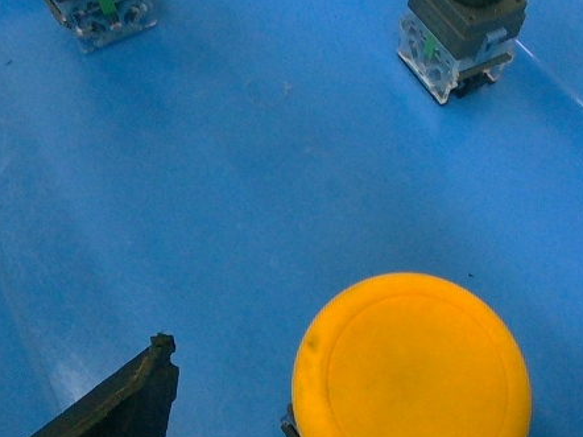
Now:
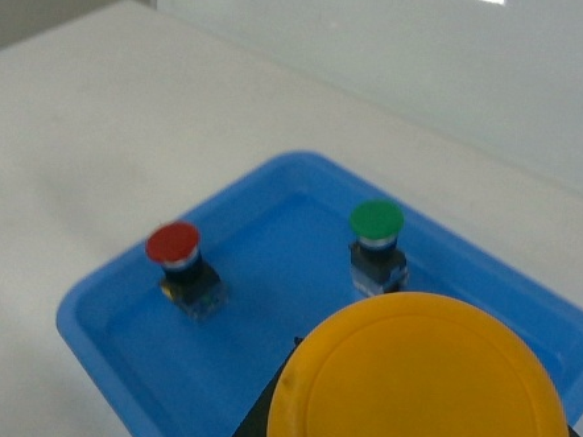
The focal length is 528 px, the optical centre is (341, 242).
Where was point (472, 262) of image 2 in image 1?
out of view
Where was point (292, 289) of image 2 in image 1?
[280, 35]
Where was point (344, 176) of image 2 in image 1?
out of view
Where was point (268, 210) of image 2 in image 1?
out of view
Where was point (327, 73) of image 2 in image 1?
out of view
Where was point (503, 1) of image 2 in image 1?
out of view
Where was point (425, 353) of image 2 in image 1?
moved
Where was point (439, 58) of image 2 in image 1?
out of view
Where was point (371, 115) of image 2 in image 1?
out of view
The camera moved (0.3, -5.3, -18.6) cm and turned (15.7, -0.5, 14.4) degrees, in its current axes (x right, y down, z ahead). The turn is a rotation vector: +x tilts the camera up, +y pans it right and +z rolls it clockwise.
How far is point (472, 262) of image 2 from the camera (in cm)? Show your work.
In image 1: out of view, so can't triangulate
Depth ≈ 38.6 cm
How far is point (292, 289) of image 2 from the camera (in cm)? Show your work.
In image 1: (280, 35)
Lens distortion: small
Corrected for the turn = (280, 35) rotated by (-15.7, 0.5, -14.4) degrees = (259, 207)
Shift in y = 207 - 289 = -82 px
Pixels from centre = 207 - 242 = -35 px
Depth = (focal length · move down - pixels from centre · move ahead) / shift = (528 · (-5.3) - (-35) · (-18.6)) / (-82) = (-2798.4 - 651) / (-82) = -3449.4 / (-82) = 42.1 cm
